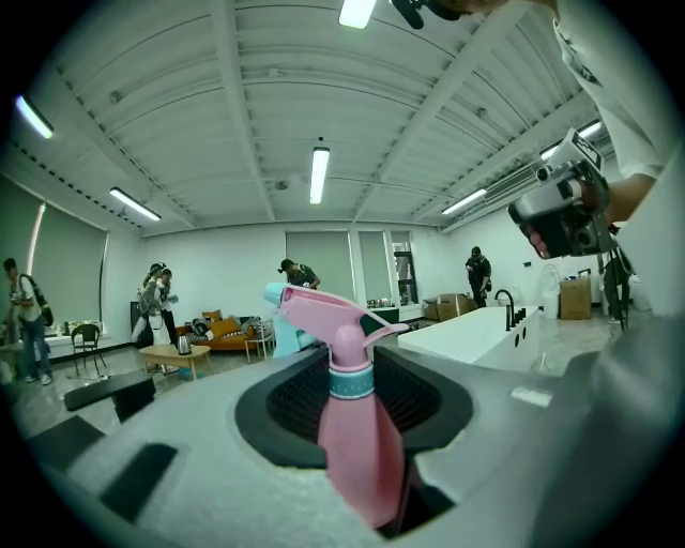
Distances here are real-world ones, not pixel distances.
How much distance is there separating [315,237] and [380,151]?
2.47 metres

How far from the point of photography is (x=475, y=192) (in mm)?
2522

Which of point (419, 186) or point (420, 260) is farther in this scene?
point (420, 260)

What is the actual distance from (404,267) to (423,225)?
1.53 metres

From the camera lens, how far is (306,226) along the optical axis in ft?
12.57

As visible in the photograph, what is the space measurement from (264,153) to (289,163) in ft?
1.27

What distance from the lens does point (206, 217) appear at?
294.3 centimetres

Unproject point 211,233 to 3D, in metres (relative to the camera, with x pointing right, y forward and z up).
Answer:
(-3.184, 3.144, 0.910)

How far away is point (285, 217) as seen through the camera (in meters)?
3.47

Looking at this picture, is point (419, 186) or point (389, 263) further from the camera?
point (389, 263)

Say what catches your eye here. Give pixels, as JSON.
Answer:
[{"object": "teal nozzle", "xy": [289, 338]}]

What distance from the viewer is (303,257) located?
12.459ft

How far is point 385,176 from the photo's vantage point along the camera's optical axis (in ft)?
7.77

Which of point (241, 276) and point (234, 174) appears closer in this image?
point (234, 174)

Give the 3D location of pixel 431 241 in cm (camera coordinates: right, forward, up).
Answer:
(271.9, 471.3, 97.3)

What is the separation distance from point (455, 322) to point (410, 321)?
9.458 feet

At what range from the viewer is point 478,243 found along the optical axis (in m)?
3.80

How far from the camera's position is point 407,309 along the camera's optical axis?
4205 millimetres
